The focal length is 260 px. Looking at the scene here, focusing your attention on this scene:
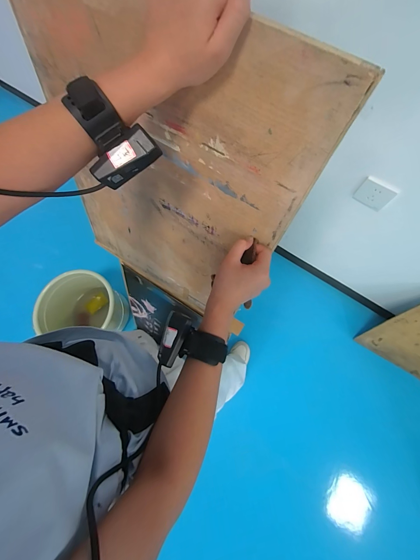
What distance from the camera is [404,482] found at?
1238 mm

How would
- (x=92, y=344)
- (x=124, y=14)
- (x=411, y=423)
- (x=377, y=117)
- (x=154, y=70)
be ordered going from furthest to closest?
(x=411, y=423) > (x=377, y=117) > (x=92, y=344) > (x=124, y=14) > (x=154, y=70)

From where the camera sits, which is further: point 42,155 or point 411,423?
point 411,423

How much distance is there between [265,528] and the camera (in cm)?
112.1

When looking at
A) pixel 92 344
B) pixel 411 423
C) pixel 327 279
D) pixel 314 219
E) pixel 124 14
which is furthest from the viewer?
pixel 411 423

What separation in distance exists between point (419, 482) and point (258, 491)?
758 mm

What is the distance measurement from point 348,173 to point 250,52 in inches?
22.30

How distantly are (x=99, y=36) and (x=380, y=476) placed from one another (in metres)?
1.85

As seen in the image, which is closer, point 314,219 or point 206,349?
point 206,349

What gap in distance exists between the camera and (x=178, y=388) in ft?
1.14

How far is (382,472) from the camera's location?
129.7 centimetres

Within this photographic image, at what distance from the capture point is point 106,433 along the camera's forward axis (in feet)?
0.98

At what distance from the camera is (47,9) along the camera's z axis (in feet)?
0.96

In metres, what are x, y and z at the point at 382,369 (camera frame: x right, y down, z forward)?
(1.219, 0.607, 1.780)

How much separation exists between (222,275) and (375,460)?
159.0 centimetres

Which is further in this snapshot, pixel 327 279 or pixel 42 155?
pixel 327 279

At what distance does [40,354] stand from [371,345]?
135.9 cm

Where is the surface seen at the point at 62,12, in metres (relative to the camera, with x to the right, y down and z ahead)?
(-0.172, -0.317, 0.286)

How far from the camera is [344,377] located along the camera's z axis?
1.83 m

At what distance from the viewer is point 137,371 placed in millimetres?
392

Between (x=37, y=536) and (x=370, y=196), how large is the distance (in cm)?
83.6

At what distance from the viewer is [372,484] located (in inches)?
49.43

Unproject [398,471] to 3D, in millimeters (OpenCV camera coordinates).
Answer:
(934, 925, 1287)
